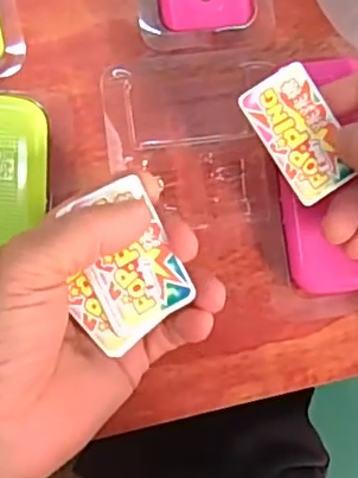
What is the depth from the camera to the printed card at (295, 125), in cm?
27.2
